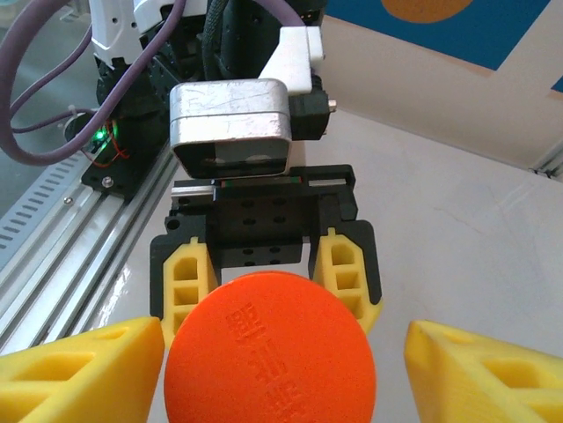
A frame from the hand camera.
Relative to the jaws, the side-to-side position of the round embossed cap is 0.4cm left.
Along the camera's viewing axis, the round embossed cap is 7.8cm out.
